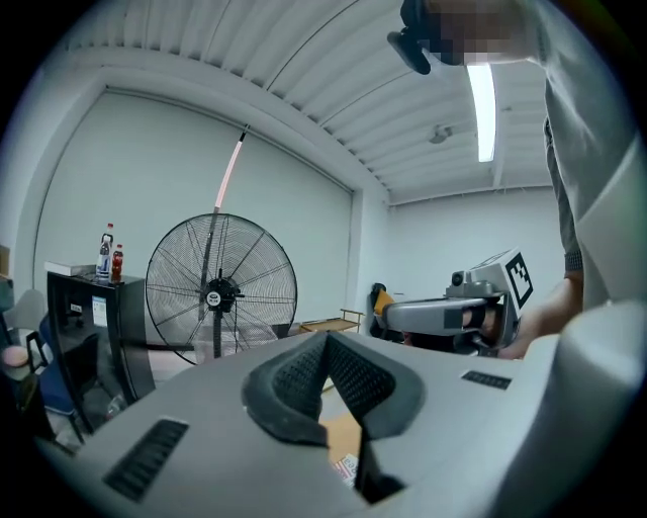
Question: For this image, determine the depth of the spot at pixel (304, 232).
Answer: The spot at pixel (304, 232) sits about 1.63 meters away.

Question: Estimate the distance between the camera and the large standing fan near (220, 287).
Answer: Its depth is about 0.62 meters.

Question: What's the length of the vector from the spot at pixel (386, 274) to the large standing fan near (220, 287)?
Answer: ~2.40 meters

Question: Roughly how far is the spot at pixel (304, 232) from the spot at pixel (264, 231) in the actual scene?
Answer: Best guess: 0.94 meters.

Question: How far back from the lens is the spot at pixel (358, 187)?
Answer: The depth is 2.11 meters.

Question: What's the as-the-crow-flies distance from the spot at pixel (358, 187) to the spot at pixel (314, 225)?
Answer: About 0.98 meters apart.

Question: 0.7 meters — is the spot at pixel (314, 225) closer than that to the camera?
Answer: no

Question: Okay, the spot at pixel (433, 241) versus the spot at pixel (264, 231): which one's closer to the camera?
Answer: Looks like the spot at pixel (264, 231).

